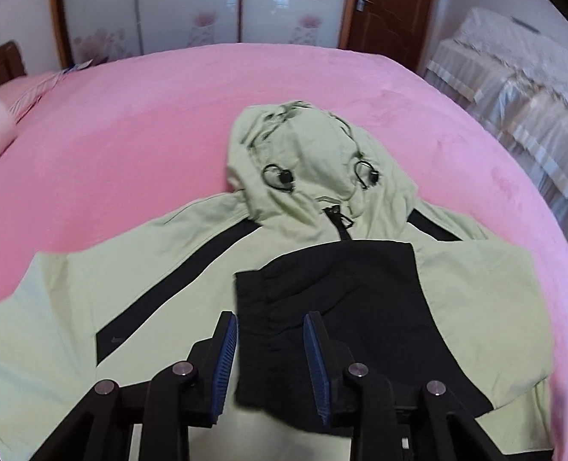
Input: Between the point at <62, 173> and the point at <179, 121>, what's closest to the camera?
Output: The point at <62, 173>
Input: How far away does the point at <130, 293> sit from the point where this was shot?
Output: 20.1 cm
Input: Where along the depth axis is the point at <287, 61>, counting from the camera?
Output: 75.2 cm
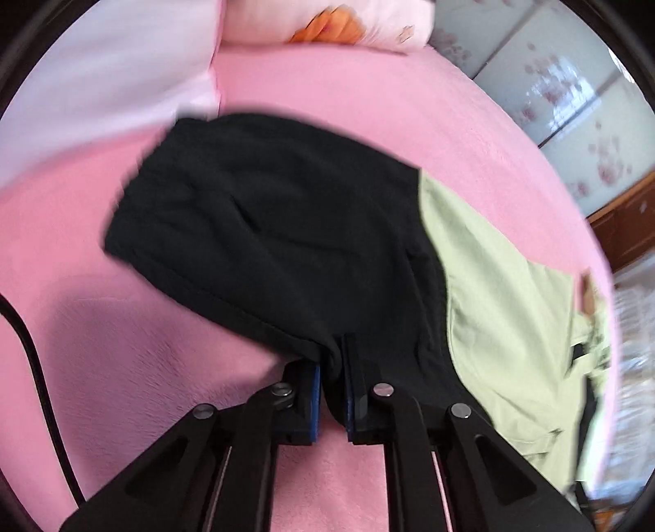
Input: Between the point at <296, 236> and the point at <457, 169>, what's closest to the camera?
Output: The point at <296, 236>
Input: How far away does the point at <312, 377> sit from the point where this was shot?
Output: 8.8 cm
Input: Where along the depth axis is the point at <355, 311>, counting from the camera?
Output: 12.7 cm
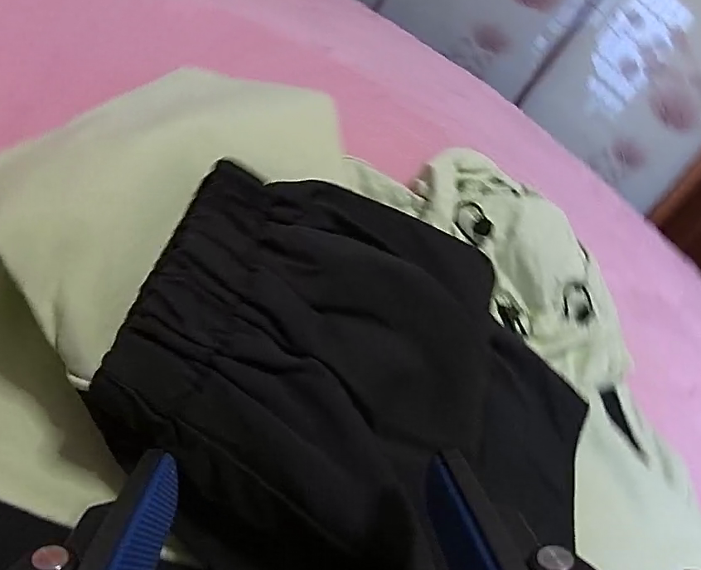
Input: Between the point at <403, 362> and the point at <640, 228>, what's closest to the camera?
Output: The point at <403, 362>
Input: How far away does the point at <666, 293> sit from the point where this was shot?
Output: 79.4 cm
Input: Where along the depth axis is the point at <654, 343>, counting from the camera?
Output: 54.0 cm
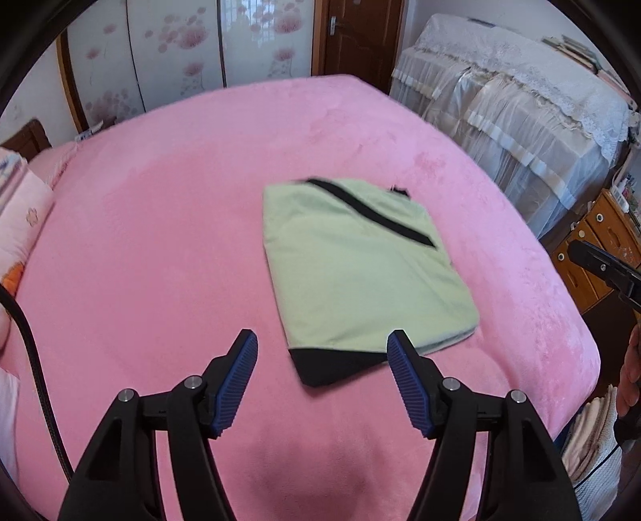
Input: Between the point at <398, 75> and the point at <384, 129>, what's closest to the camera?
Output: The point at <384, 129>
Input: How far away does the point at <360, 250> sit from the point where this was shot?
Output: 36.1 cm
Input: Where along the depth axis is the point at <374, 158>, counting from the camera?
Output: 54.7 cm
